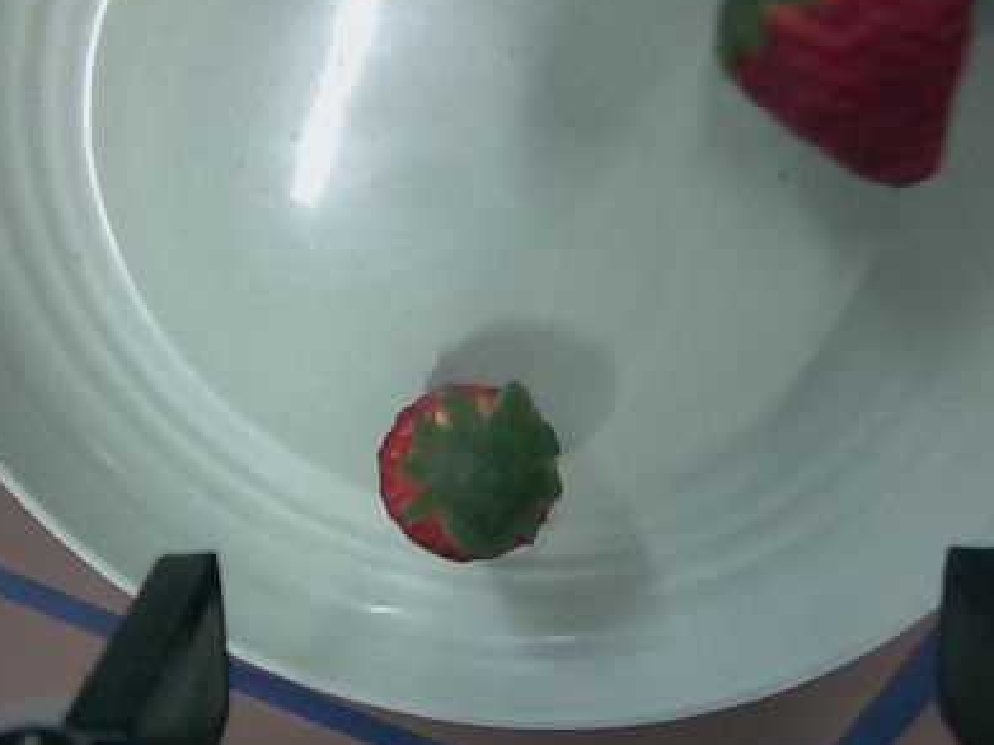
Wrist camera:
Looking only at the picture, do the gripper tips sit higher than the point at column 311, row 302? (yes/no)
no

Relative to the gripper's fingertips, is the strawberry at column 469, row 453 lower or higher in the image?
higher

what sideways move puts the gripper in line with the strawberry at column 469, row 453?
left by 1.6 centimetres

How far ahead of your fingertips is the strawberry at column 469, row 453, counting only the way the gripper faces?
3.7 centimetres

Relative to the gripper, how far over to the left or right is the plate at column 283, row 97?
left by 4.6 centimetres

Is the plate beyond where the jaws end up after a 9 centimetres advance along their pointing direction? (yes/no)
no

